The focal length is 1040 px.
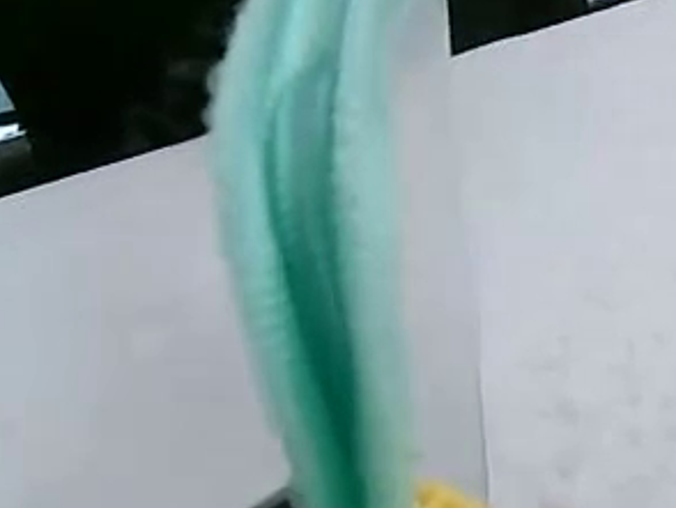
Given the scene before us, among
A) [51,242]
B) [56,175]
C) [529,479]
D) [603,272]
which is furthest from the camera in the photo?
[56,175]

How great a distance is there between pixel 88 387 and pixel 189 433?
5.3 cm

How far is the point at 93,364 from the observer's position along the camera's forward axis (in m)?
0.416

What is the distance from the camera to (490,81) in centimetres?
52.2

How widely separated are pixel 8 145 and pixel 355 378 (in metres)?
0.708

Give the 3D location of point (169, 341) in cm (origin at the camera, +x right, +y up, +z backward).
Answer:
(-6.7, -3.5, -41.8)

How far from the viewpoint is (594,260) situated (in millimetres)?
406

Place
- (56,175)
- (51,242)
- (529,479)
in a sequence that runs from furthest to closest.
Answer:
1. (56,175)
2. (51,242)
3. (529,479)

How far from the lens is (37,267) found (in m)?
0.472

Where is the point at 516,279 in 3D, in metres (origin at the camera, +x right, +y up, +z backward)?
(0.070, -0.010, -0.406)

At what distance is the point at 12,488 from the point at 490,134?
10.14 inches

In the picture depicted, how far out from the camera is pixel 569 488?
1.063 feet

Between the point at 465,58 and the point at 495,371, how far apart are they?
227mm

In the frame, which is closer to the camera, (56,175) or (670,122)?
(670,122)

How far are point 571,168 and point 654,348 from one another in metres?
0.117

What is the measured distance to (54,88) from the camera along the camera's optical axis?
2.471ft

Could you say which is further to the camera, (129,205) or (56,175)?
(56,175)

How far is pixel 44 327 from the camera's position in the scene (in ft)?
1.440

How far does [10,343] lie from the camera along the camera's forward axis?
435mm

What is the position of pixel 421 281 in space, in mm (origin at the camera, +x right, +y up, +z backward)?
(34, -11, -413)

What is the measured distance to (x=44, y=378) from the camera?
0.415 m

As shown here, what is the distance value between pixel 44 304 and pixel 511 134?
22.1cm

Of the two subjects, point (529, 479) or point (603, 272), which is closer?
point (529, 479)
